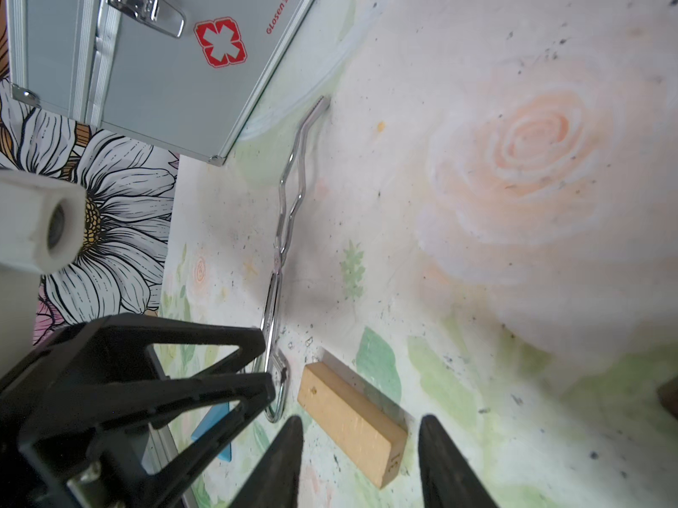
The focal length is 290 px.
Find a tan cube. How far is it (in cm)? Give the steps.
Location: (366, 434)
Edges: (303, 371), (399, 466)
Apparent size = √((399 - 303)² + (466 - 371)²) = 135 px
Actual size ≈ 7.5 cm
Distance = focal length · actual size / apparent size = 290 · 7.5 / 135 = 16.1 cm
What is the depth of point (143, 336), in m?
0.155
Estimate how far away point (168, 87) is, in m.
0.251
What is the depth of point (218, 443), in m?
0.130
